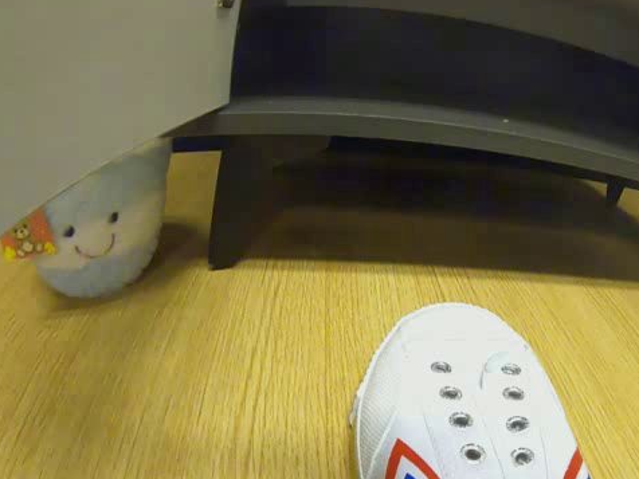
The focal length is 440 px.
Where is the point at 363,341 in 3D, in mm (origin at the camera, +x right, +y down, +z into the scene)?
(23, 62, 222)

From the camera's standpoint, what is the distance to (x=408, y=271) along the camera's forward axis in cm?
28.6

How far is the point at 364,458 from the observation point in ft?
0.428

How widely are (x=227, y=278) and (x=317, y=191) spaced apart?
0.170 meters

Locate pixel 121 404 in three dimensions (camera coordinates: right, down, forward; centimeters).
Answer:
(-10.2, 8.2, 18.0)

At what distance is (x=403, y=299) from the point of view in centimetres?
25.7

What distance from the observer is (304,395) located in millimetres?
187

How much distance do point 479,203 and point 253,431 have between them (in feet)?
1.095

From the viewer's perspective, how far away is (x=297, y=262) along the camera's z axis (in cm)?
29.5

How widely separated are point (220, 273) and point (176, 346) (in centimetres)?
7.7

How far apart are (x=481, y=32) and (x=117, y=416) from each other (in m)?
0.479

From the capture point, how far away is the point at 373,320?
0.239 m

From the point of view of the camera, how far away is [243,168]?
0.271 meters

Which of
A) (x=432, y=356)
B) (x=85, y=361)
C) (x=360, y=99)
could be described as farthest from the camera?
(x=360, y=99)

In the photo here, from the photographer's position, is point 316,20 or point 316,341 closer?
point 316,341

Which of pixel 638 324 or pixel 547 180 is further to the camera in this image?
pixel 547 180

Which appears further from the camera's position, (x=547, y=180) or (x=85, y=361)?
(x=547, y=180)

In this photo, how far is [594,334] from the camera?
221 mm

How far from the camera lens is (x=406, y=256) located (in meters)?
0.305

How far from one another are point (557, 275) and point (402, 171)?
24.7 centimetres

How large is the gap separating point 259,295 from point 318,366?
0.074 meters

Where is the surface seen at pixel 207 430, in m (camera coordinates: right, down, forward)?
(-0.054, 0.091, 0.168)

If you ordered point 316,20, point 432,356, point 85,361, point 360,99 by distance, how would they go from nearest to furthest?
1. point 432,356
2. point 85,361
3. point 360,99
4. point 316,20
